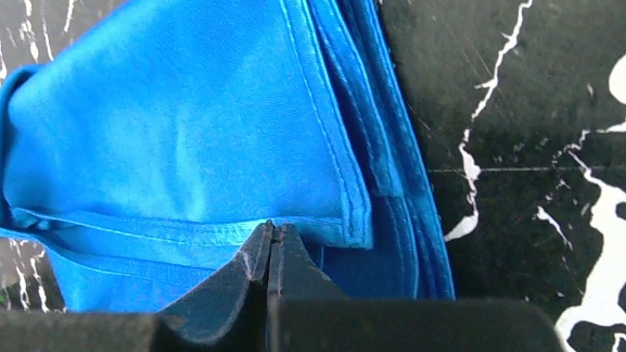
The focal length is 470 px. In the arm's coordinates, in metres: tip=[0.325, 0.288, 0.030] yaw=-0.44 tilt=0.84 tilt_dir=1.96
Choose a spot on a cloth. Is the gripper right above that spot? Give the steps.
Cloth: at (211, 121)
Going straight down, the gripper lands at: (300, 218)
Offset right in the image ≈ -0.034 m
Offset up in the image ≈ 0.029 m
Image right, in the arm's axes = (cos(yaw), sin(yaw)) = (cos(-0.44), sin(-0.44)) = (0.905, -0.426)
Image up, in the arm's axes = (-sin(yaw), cos(yaw)) = (0.426, 0.905)
Move = offset right · image right + offset up · image up = -0.034 · (0.905, -0.426) + 0.029 · (0.426, 0.905) = (-0.018, 0.041) m
Target = tip + move = (0.325, 0.288) + (-0.018, 0.041) = (0.307, 0.329) m
Length of the move = √((-0.018)² + 0.041²) = 0.045 m
Lined up (within 0.02 m)? 0.045 ≥ 0.02, so no
